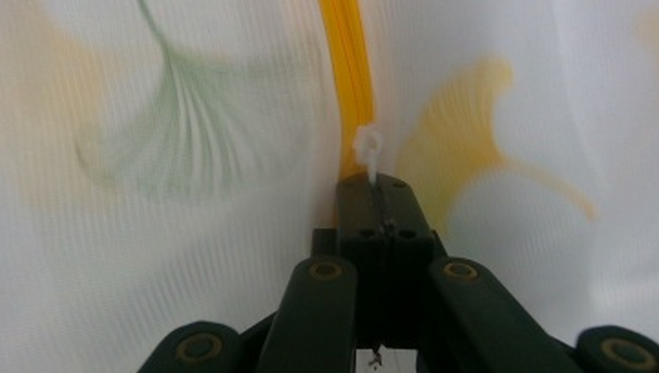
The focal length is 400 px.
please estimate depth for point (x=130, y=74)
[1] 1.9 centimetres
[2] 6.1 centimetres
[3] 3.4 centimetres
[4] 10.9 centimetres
4
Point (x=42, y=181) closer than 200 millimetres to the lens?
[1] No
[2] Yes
2
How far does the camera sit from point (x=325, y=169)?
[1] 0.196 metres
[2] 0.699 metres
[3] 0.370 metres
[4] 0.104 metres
4
